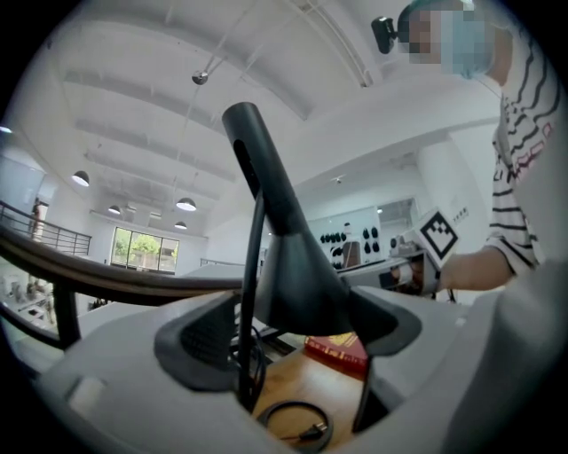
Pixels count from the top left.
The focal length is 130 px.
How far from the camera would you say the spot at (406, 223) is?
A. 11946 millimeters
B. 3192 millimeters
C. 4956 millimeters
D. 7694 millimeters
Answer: B
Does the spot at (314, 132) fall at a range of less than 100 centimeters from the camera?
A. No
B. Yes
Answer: A
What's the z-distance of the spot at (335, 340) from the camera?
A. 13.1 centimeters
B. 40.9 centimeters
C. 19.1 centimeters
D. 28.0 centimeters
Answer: B
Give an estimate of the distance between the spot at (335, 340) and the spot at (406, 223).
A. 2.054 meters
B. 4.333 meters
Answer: B
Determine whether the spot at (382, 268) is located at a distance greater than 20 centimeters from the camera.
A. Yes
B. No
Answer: B
